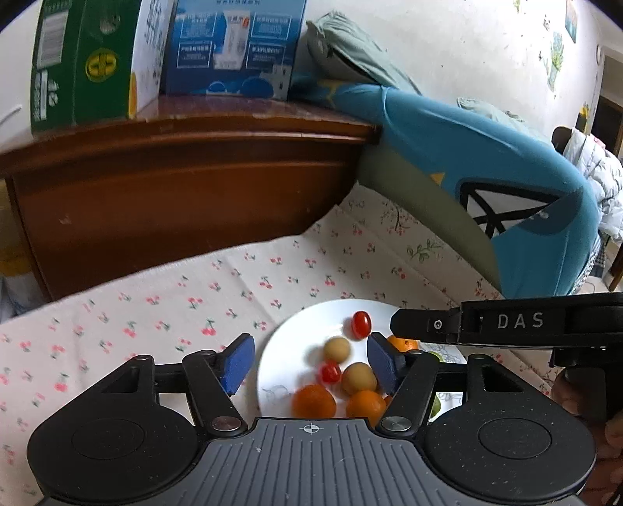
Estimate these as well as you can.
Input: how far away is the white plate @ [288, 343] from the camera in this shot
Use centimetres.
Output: 25 cm
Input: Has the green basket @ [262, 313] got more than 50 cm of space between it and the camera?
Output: I'd need a view that shows the green basket, and this one doesn't.
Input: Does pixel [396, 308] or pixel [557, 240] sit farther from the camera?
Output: pixel [396, 308]
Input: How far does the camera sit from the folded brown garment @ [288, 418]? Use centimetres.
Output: The camera can't see the folded brown garment from here.
